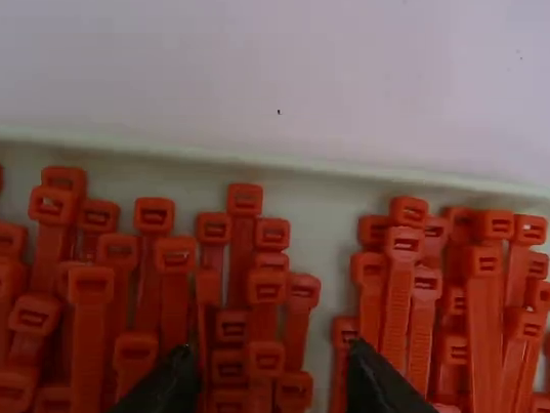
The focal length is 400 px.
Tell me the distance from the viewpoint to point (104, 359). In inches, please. Roughly 3.6 inches
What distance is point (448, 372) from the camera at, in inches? Roughly 4.3 inches
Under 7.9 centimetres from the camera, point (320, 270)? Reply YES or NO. NO
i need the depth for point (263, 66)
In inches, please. Roughly 4.6 inches
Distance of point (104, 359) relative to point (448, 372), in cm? Roughly 8.9 centimetres
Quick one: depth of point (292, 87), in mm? Roughly 118 millimetres
